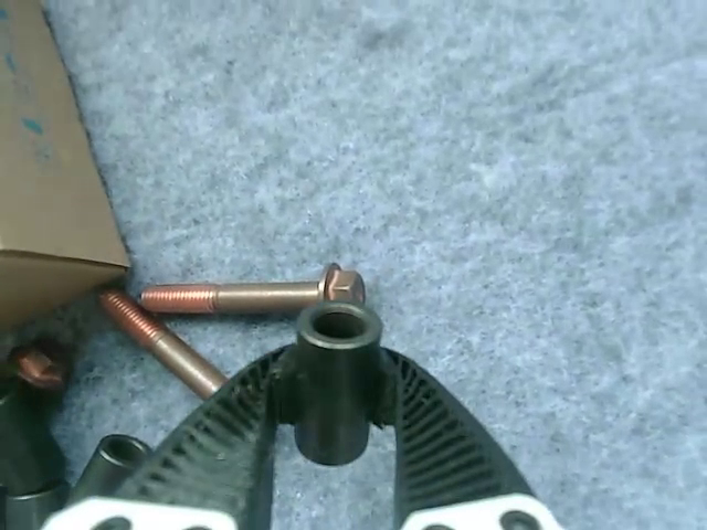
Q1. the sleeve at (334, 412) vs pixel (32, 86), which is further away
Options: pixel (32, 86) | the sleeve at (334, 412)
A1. pixel (32, 86)

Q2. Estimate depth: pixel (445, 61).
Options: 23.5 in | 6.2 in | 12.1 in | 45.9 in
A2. 6.2 in

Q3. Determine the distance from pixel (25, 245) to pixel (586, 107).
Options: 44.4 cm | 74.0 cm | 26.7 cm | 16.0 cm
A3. 16.0 cm

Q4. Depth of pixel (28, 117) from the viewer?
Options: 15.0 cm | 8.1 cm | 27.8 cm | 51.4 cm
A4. 15.0 cm

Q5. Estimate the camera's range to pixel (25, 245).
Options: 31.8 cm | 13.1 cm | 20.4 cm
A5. 13.1 cm

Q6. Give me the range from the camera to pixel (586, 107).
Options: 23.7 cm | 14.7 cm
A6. 14.7 cm

